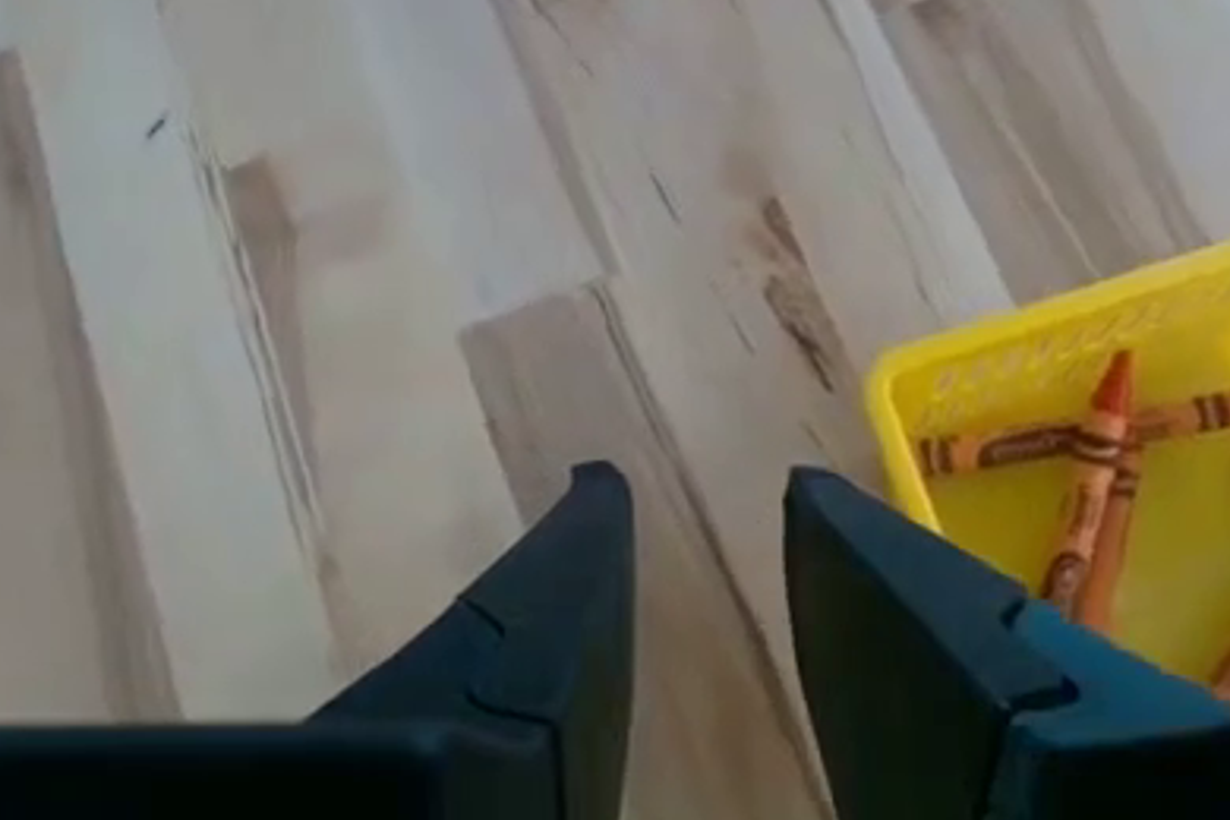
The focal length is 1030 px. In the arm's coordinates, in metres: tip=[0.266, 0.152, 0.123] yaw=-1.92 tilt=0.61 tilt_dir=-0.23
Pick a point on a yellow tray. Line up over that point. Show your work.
Yellow tray: at (922, 398)
Going straight down, the gripper lands at: (716, 556)
Error right in the image ≈ 0.041 m
Error up in the image ≈ 0.030 m
Image right, in the arm's axes = (cos(yaw), sin(yaw)) = (cos(-1.92), sin(-1.92)) = (-0.342, -0.940)
Image up, in the arm's axes = (-sin(yaw), cos(yaw)) = (0.940, -0.342)
Move = error right * image right + error up * image up = 0.041 * (-0.342, -0.940) + 0.030 * (0.940, -0.342) = (0.014, -0.049) m
Target = tip + move = (0.266, 0.152) + (0.014, -0.049) = (0.280, 0.103) m
Distance to move = sqrt(0.014^2 + (-0.049)^2) = 0.051 m
Lined up to begin with (within 0.02 m)? 0.051 >= 0.02, so no
